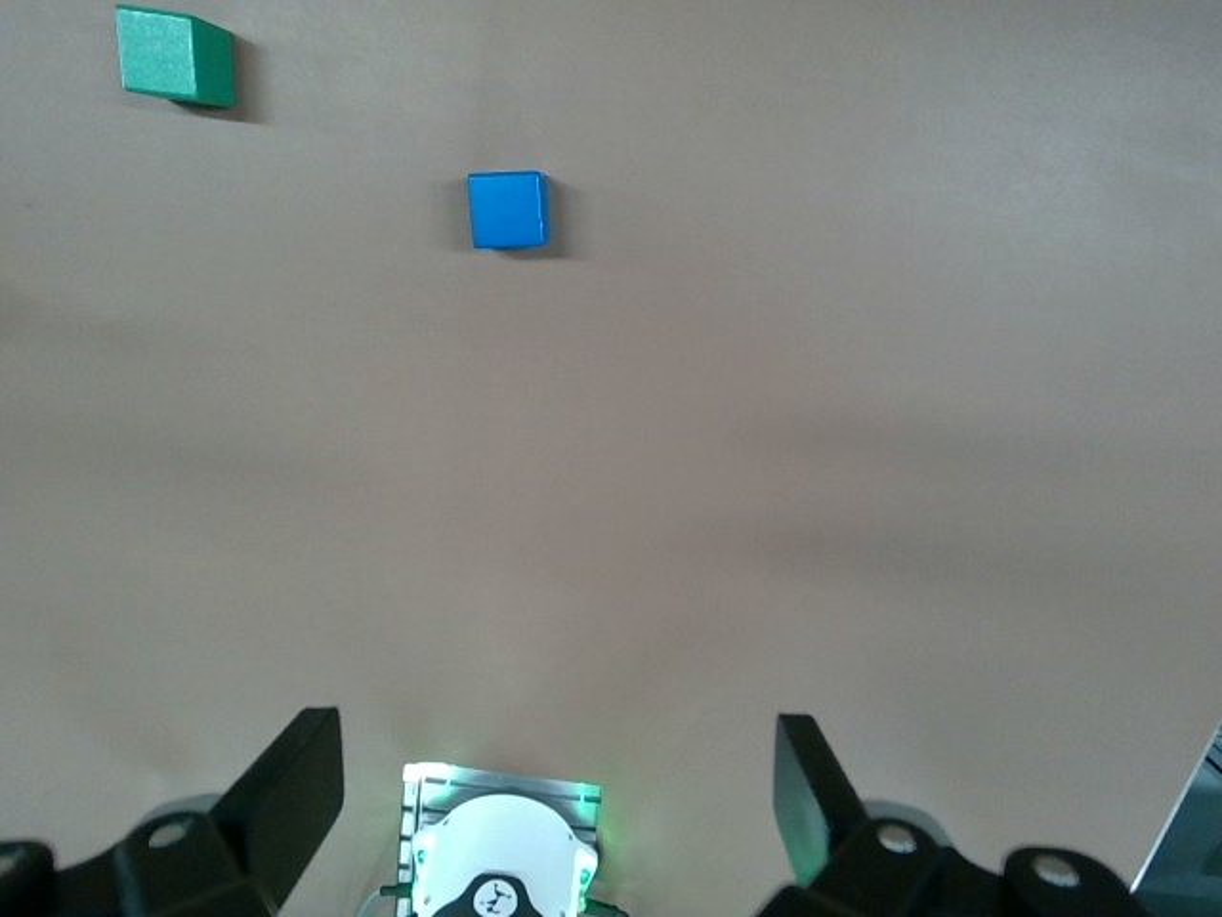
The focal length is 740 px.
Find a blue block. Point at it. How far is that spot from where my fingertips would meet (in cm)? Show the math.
Where the fingertips would meet: at (567, 730), depth ~ 16.4 cm
Blue block: at (506, 201), depth ~ 50.3 cm
Ahead = object depth - fingertip depth = 50.3 - 16.4 = 33.9 cm
Right of the fingertips ~ -6.4 cm
Down from the fingertips ~ -23.7 cm
Total distance = sqrt(ahead**2 + right**2 + down**2) = sqrt(33.9**2 + (-6.4)**2 + (-23.7)**2) = 41.9 cm
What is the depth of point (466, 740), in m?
0.709
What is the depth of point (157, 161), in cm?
54.0
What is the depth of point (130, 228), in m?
0.555
